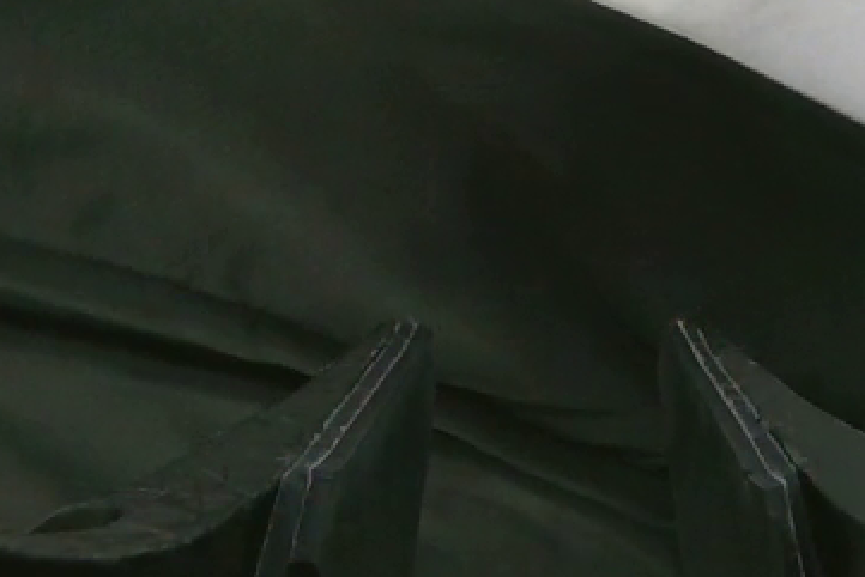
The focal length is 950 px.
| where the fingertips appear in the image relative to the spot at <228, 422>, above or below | above |
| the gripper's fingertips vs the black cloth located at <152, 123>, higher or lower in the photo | lower |
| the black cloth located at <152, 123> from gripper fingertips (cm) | 10 |
